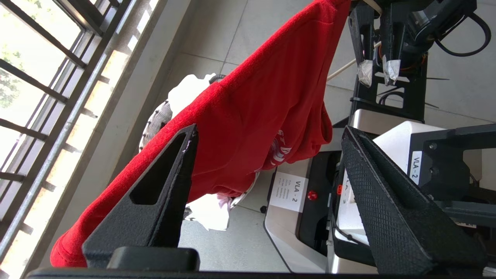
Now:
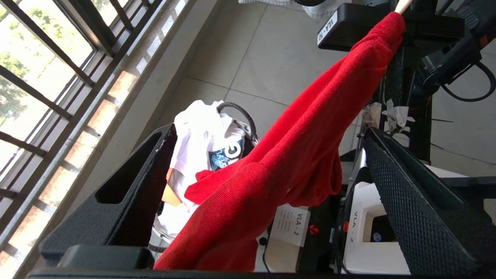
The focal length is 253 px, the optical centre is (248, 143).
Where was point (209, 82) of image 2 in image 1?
[203, 56]
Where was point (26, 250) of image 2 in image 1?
[42, 229]
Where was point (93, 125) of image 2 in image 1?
[89, 107]
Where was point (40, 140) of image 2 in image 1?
[39, 124]
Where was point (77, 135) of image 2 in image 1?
[76, 117]
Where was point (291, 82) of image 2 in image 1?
hidden
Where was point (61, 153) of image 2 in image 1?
[62, 136]
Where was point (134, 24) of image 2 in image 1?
[120, 0]
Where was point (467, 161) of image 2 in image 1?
[469, 121]
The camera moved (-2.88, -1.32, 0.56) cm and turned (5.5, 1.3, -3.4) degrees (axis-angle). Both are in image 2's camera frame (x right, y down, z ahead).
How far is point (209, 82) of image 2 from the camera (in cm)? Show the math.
Same point in image 1: (203, 56)
Lens distortion: small
Without the rotation = (203, 56) rotated by (-5.5, -1.3, 3.4) degrees = (203, 79)
Parallax in x = 203 - 209 = -6 px, too small to triangulate
Depth ≈ 123.6 cm
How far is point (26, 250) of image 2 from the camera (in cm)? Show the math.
Same point in image 1: (42, 229)
Lens distortion: small
Without the rotation = (42, 229) rotated by (-5.5, -1.3, 3.4) degrees = (19, 246)
Parallax in x = 19 - 26 = -7 px, too small to triangulate
Depth ≈ 70.4 cm
